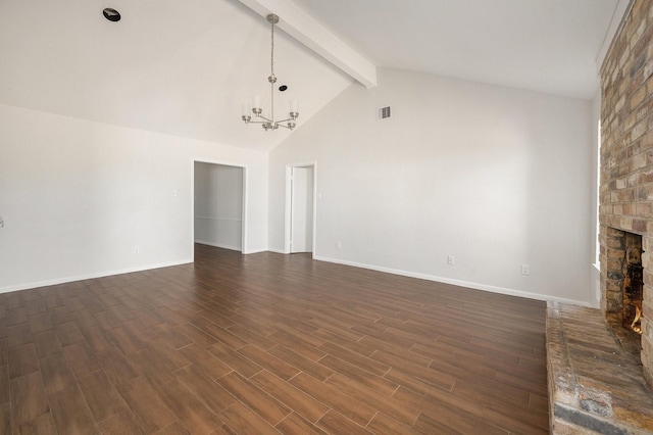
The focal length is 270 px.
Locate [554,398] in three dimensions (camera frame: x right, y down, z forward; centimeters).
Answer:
(102, 81, 122)

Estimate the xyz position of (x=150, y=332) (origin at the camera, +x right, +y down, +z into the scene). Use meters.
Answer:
(-1.63, 1.06, 2.53)

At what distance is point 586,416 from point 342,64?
4416 millimetres

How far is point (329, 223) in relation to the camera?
18.6 feet

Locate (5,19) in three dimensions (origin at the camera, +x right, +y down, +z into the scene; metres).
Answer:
(-3.16, -1.94, 2.70)

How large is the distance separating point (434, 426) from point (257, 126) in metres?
5.41

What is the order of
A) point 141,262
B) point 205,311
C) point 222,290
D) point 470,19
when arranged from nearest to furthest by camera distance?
1. point 470,19
2. point 205,311
3. point 222,290
4. point 141,262

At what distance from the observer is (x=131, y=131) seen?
4.59m

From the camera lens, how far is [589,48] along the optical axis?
2234mm

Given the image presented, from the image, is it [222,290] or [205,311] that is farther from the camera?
[222,290]

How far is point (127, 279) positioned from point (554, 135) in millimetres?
6289

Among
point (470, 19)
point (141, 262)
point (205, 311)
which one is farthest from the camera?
point (141, 262)

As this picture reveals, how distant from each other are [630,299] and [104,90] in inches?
235

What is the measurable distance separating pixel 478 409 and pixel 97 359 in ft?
8.85

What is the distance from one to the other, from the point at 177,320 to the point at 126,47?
3.25 m

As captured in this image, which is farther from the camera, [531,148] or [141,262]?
[141,262]

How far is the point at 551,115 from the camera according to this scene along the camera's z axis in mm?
3396

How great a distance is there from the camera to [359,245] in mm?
5223

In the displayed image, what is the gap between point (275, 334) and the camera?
2.54 meters

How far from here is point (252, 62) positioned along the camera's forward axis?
410 centimetres

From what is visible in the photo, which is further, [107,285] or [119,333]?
[107,285]

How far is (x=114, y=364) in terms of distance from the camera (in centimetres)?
204

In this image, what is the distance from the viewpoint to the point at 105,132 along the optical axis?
433cm
